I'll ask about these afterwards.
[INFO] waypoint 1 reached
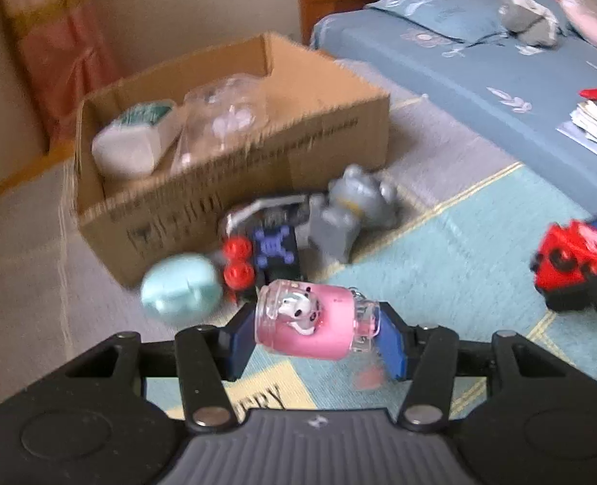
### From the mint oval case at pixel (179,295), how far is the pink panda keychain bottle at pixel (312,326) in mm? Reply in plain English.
Looks like 125 millimeters.

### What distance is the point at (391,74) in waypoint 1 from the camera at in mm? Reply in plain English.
Roughly 812 millimeters from the viewpoint.

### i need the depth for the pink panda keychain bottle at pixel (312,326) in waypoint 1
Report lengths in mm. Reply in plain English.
Roughly 130 millimeters.

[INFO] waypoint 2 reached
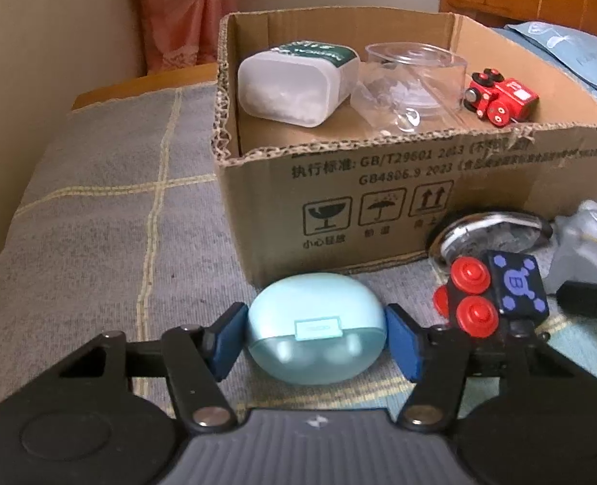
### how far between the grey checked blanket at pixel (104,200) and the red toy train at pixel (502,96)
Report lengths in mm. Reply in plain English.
Straight line: 299 millimeters.

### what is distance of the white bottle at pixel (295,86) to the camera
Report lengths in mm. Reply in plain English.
213 millimeters, roughly.

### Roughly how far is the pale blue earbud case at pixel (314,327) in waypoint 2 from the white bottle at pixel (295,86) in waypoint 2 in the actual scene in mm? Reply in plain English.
roughly 155 millimeters

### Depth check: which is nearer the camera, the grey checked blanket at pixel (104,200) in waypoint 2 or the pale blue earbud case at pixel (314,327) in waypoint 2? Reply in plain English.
That would be the pale blue earbud case.

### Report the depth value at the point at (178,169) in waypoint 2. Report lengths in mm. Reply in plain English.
236 millimeters from the camera.

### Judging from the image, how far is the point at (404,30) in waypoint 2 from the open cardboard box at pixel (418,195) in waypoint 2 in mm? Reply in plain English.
263 millimeters or so.

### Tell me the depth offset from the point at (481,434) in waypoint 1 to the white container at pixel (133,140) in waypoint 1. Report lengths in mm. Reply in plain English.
236 millimeters farther.

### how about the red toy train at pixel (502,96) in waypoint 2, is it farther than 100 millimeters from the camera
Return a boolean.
True

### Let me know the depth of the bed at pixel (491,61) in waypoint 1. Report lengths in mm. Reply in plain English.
Roughly 743 millimeters.

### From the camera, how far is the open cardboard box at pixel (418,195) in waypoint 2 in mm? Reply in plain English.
Roughly 147 millimeters.

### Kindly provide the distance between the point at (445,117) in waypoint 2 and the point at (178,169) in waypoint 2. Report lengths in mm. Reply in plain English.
About 198 millimeters.

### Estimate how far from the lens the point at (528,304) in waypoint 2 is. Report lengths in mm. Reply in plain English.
The point at (528,304) in waypoint 2 sits about 133 millimeters away.

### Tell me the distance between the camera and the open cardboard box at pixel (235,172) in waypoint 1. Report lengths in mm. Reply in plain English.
It's 234 millimeters away.

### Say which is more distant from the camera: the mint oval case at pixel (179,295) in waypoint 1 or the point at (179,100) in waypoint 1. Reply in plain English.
I think the point at (179,100) in waypoint 1.

